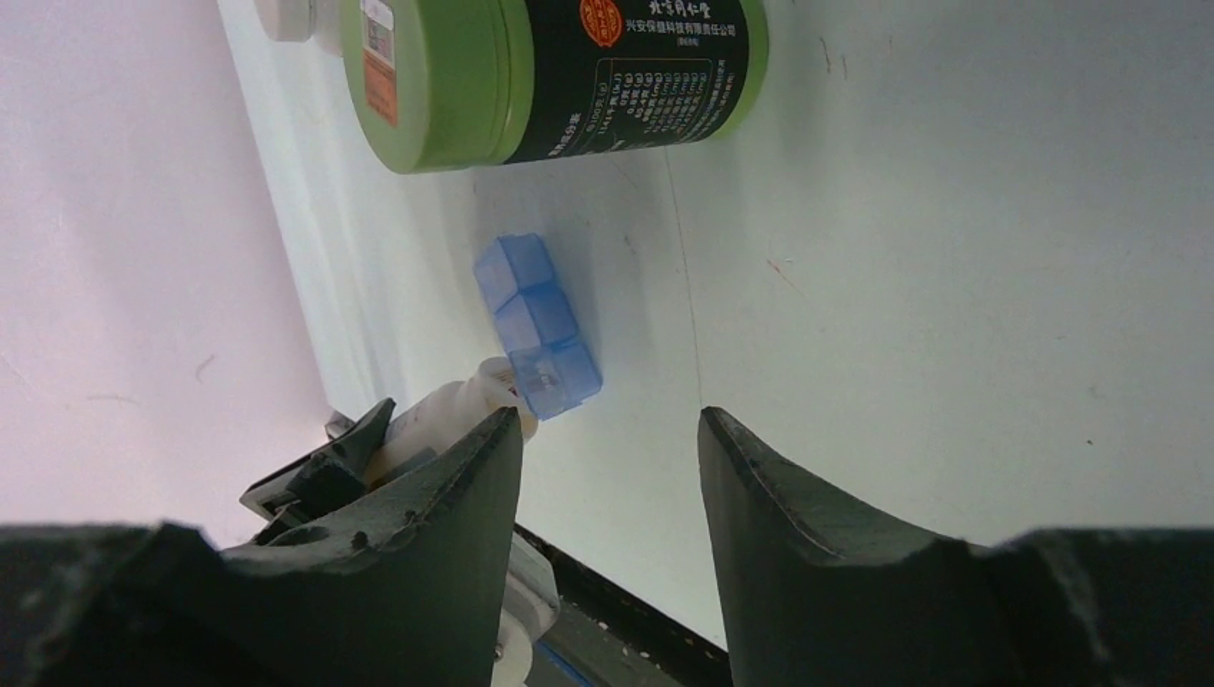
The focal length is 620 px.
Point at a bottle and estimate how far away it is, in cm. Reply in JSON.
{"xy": [494, 82], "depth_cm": 12.9}
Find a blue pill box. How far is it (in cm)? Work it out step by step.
Location: (559, 378)
Edge pixels: (498, 239), (570, 408)
Size in pixels = sqrt((570 - 498)^2 + (408 - 239)^2) = 184 px
Actual size: about 8.5 cm
Distance = focal length * actual size / size in pixels = 620 * 8.5 / 184 = 28.6 cm
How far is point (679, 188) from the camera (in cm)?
22.1
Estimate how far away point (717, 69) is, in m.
0.167
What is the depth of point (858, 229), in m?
0.172
